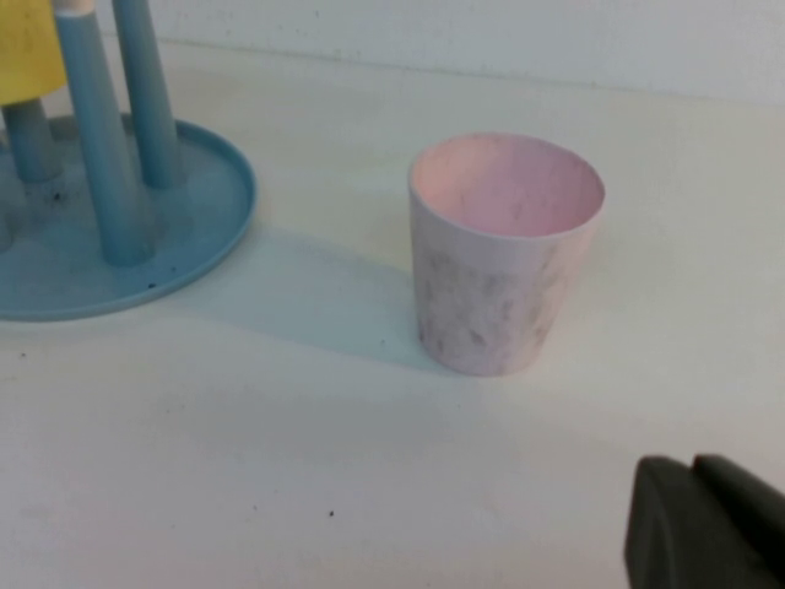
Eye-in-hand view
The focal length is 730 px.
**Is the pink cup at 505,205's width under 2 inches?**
no

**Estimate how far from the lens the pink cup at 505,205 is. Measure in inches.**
13.3 inches

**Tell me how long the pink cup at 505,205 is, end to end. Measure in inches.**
4.2 inches

